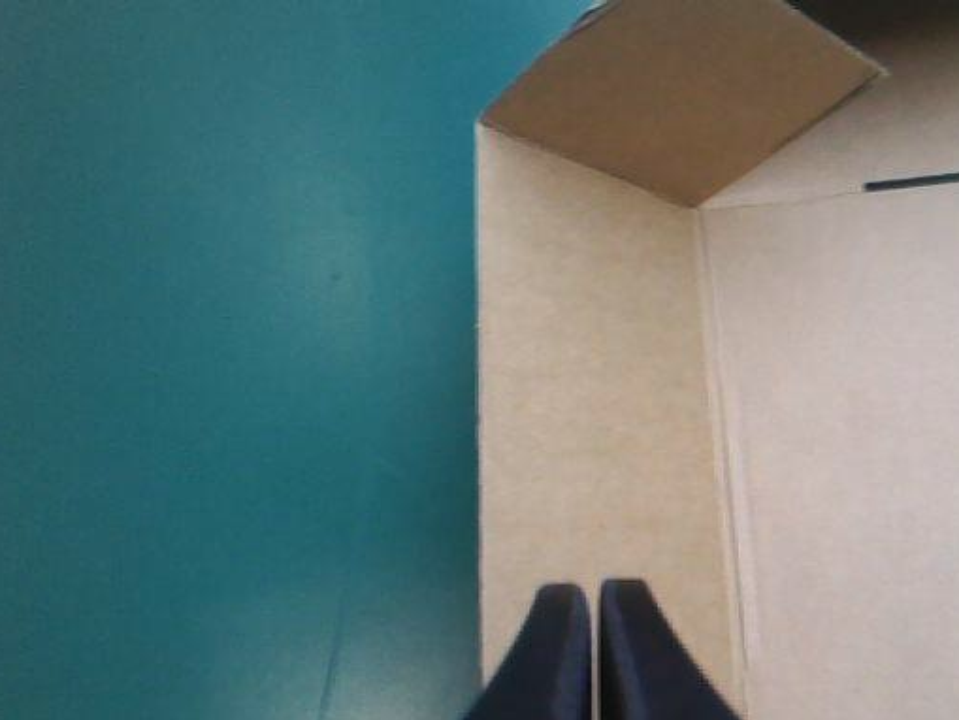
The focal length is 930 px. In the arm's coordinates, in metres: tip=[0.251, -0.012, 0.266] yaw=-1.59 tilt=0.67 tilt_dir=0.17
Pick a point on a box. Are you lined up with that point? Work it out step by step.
Box: pixel (875, 413)
Spot straight below the gripper: (680, 670)
Offset right in the picture ≈ 0.070 m
Offset up in the picture ≈ 0.083 m
Picture right, in the arm's axes = (cos(yaw), sin(yaw)) = (cos(-1.59), sin(-1.59)) = (-0.019, -1.000)
Picture up, in the arm's axes = (-sin(yaw), cos(yaw)) = (1.000, -0.019)
Move = offset right × picture right + offset up × picture up = 0.070 × (-0.019, -1.000) + 0.083 × (1.000, -0.019) = (0.082, -0.072) m
Goal = tip + move = (0.251, -0.012) + (0.082, -0.072) = (0.333, -0.084) m
Distance to move = √(0.082² + (-0.072)²) = 0.109 m
Lined up (within 0.02 m)? 0.109 ≥ 0.02, so no
